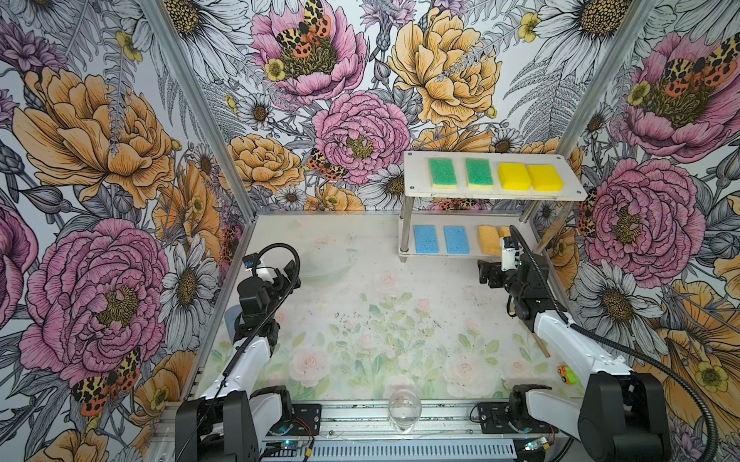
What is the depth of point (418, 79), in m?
0.89
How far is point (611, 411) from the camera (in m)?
0.41
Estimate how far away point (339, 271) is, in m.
1.07
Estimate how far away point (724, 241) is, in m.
0.58
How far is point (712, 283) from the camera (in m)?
0.59
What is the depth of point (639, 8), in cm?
72.9
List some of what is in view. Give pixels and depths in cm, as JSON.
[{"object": "clear glass cup", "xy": [404, 407], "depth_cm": 78.3}, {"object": "green circuit board", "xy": [542, 441], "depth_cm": 72.1}]
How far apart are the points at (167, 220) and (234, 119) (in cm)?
40.1
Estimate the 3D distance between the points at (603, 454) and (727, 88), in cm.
71.9
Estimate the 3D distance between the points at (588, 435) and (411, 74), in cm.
92.9
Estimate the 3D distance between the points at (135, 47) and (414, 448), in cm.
117.2
